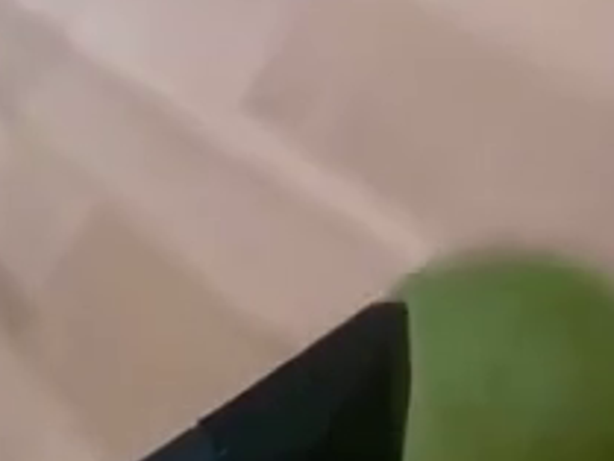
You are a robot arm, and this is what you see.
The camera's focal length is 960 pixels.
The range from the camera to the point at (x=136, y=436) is 0.266 m.
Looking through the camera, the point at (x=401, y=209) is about 0.236 m away.
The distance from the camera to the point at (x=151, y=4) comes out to 0.317 m.
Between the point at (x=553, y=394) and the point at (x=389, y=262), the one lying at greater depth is the point at (x=389, y=262).
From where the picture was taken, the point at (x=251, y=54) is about 0.283 m away.
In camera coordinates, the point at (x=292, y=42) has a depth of 0.275 m.
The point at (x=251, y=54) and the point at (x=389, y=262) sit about 0.086 m from each other.
